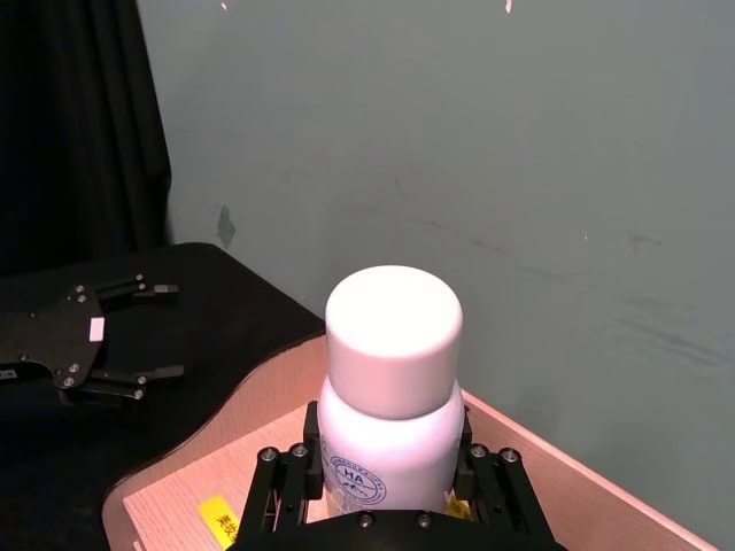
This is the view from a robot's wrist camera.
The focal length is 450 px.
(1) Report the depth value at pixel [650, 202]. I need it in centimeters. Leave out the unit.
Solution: 28.9
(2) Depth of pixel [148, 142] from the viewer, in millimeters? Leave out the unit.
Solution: 853
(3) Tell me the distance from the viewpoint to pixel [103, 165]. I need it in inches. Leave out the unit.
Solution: 32.8
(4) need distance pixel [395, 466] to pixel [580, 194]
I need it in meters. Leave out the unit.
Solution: 0.272
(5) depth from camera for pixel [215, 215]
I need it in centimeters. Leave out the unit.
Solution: 78.8
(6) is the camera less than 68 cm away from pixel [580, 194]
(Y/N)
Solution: Y
